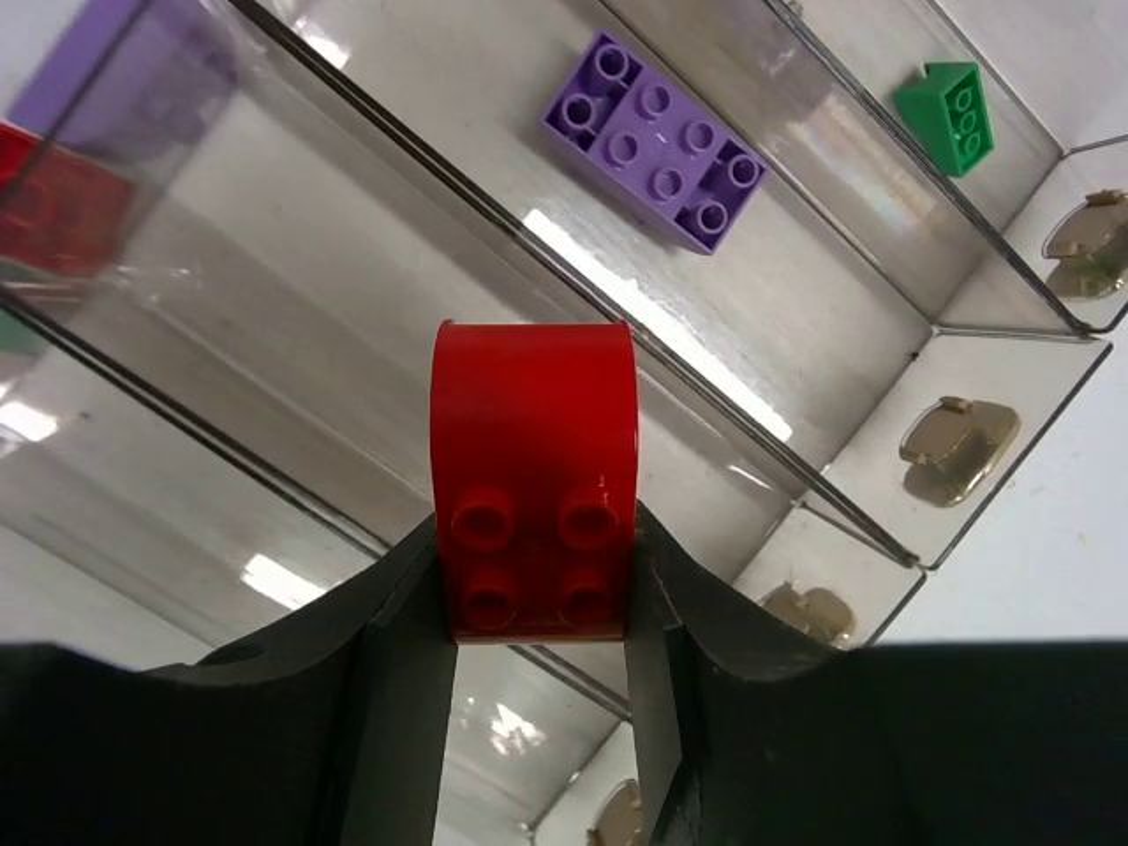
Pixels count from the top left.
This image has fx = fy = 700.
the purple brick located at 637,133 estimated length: 0.063 meters
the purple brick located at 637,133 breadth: 0.034 meters
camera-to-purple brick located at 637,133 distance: 0.199 meters
